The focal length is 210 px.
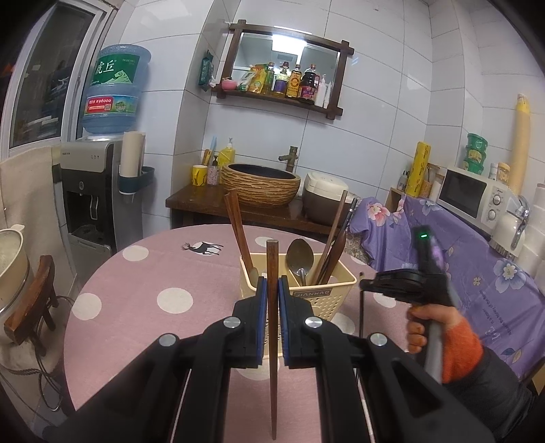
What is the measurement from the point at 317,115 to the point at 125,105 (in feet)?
3.371

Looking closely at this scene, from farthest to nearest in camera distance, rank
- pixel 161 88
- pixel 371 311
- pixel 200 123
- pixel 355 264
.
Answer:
1. pixel 200 123
2. pixel 161 88
3. pixel 355 264
4. pixel 371 311

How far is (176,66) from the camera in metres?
0.631

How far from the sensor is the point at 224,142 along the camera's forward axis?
1159mm

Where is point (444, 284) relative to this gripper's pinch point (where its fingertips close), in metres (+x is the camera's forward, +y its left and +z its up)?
(0.041, -0.196, -0.029)

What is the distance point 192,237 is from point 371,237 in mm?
724

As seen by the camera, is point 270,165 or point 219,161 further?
point 270,165

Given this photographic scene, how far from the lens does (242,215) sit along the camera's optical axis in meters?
0.852

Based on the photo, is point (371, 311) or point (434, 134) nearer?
point (371, 311)

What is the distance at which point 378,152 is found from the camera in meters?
1.195

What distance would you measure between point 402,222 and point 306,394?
100.1 cm

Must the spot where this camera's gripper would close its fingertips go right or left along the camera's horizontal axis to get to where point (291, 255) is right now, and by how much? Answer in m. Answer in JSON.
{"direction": "right", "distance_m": 0.025}

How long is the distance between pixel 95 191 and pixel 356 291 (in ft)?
3.059

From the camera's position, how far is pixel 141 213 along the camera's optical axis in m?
0.894

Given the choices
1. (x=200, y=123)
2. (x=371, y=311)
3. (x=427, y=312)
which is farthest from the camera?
(x=200, y=123)

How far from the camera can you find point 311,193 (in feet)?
2.767

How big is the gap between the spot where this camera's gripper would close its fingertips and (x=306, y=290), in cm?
10.6

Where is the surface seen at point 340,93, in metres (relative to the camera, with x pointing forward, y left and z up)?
(1.040, -0.416, 0.830)

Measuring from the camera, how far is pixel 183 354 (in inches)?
2.42

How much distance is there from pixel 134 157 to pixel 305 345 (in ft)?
2.609

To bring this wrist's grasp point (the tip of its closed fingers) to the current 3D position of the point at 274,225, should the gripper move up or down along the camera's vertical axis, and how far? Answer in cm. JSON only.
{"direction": "up", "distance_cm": 5.0}

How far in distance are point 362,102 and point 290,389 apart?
142.5 cm

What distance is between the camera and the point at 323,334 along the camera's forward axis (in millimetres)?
69

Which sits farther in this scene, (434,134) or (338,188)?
(434,134)

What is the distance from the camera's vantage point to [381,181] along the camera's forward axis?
50.23 inches

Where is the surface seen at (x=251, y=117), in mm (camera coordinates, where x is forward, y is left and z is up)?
(1105, 123, 656)

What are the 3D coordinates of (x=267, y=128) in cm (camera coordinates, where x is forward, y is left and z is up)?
(113.3, 3.3, 59.4)
